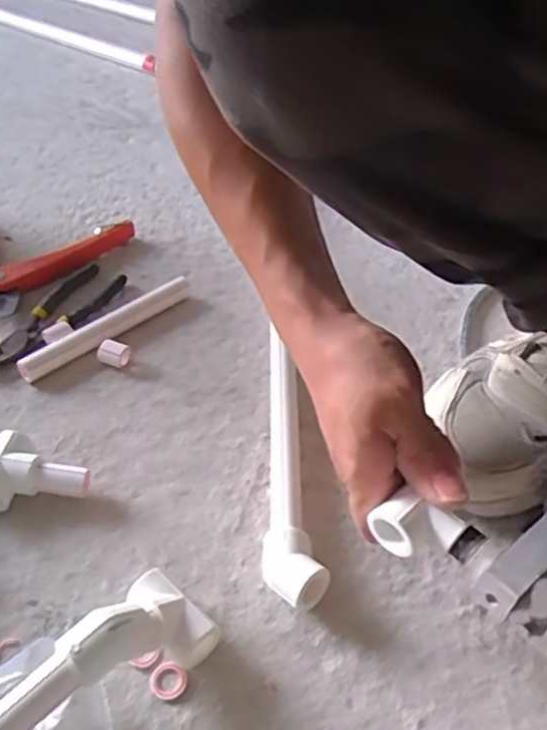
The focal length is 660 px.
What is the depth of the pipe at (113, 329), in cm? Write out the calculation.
Edge pixels: (20, 374), (188, 282)
Real span ≈ 17.4 cm
Apparent span = √((188 - 20)² + (374 - 282)²) = 192 px
Depth = focal length × real span / apparent span = 660 × 17.4 / 192 = 59.8 cm
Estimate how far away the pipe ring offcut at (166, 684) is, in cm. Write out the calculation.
Edge pixels: (168, 661), (168, 702)
Real span ≈ 2.4 cm
Apparent span = 702 - 661 = 41 px
Depth = focal length × real span / apparent span = 660 × 2.4 / 41 = 38.6 cm
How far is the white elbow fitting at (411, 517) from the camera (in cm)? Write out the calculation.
Edge pixels: (378, 505), (449, 549)
Real span ≈ 4.5 cm
Apparent span = √((449 - 378)² + (549 - 505)²) = 84 px
Depth = focal length × real span / apparent span = 660 × 4.5 / 84 = 35.4 cm
